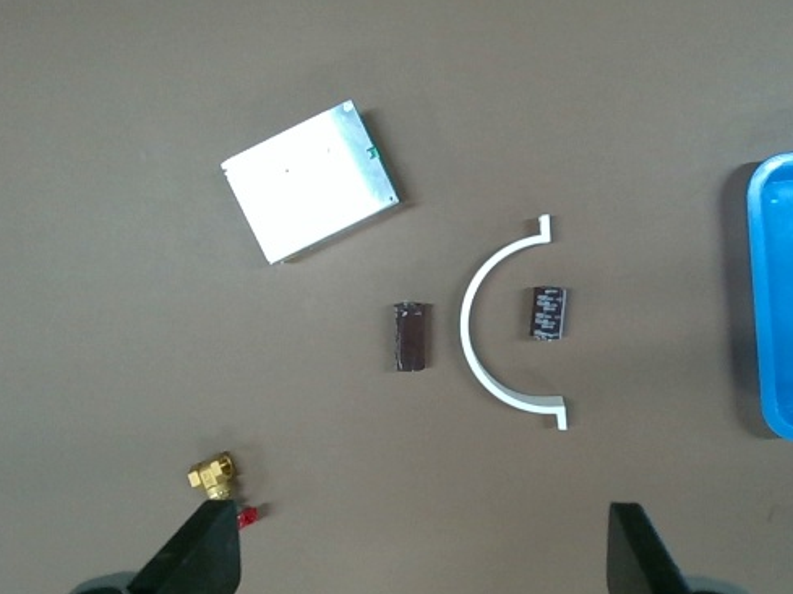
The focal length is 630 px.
Question: If the gripper sweeps from the far left of the camera view to the far right, does it pass the white curved bracket before or after passing its current position?
A) before
B) after
Answer: B

Question: Which way, right or left, would I slide the gripper in a photo edit to move it away from the white curved bracket?
A) right
B) left
Answer: B

